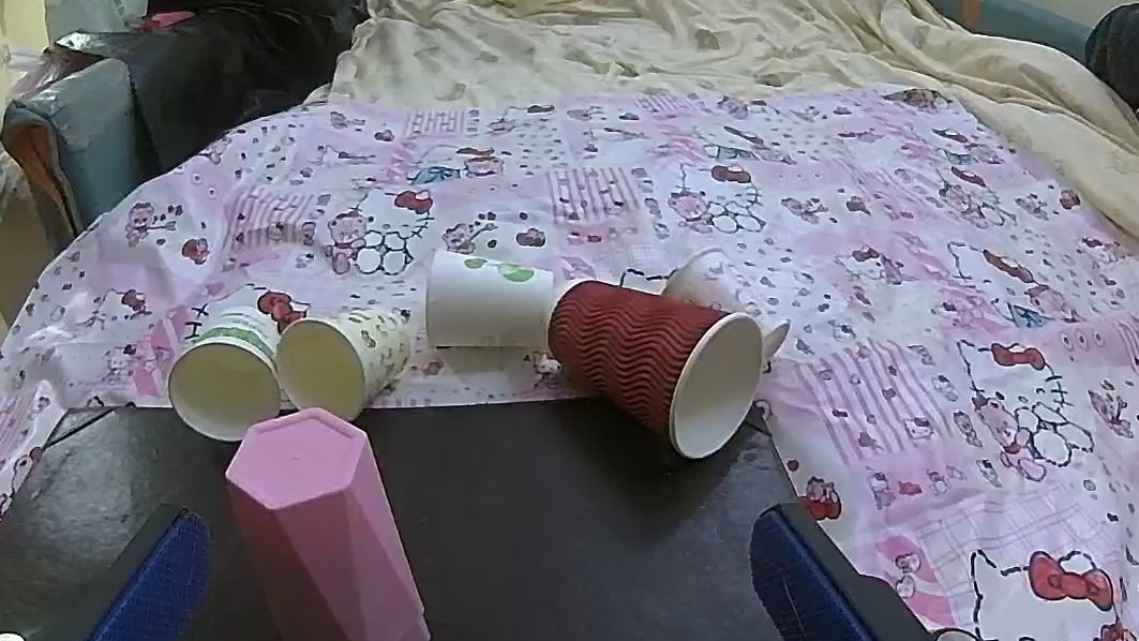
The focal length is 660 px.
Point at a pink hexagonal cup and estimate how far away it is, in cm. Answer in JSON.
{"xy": [312, 510], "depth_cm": 20.7}
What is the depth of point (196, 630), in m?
0.28
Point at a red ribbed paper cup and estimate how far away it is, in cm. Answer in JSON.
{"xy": [680, 366], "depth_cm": 32.8}
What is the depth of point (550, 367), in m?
0.45
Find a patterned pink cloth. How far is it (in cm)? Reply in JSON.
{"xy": [1015, 419], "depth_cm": 32.3}
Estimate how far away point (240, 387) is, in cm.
38.9
